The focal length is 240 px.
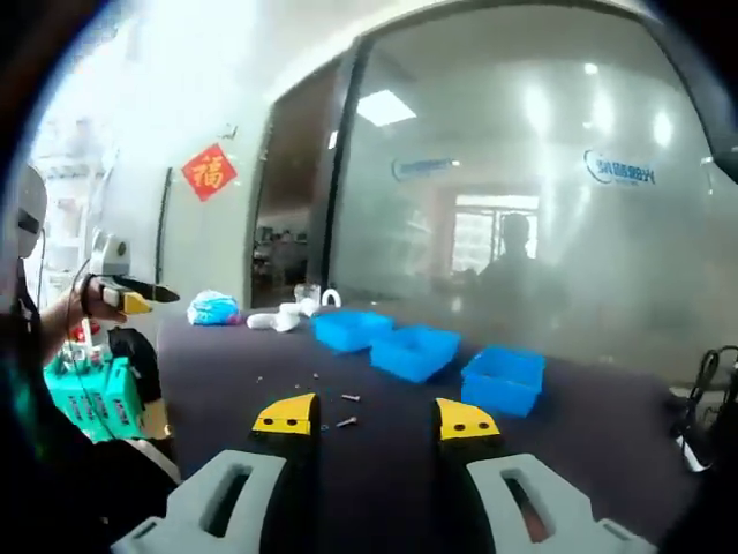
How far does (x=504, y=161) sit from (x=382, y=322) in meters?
0.569

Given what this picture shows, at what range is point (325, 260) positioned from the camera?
3.319 feet

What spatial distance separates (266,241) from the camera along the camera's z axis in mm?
1576

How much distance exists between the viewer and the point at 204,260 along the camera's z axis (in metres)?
1.381

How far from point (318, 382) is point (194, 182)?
1705 mm

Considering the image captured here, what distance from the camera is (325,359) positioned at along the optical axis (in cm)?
44.0

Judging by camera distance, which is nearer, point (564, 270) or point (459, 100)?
point (564, 270)

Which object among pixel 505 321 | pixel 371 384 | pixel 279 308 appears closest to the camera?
pixel 371 384

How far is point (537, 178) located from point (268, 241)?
1610 millimetres

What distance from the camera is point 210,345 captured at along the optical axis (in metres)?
0.397

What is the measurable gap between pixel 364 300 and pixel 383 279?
0.121 meters

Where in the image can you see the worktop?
[577,462]

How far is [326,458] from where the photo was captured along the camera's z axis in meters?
0.194

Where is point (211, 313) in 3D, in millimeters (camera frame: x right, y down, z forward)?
(-425, 71, 503)

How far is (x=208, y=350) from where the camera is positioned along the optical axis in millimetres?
373

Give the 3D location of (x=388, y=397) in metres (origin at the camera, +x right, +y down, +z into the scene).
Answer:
(0.009, 0.165, 0.331)

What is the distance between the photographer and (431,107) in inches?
27.62

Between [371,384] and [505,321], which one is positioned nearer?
[371,384]
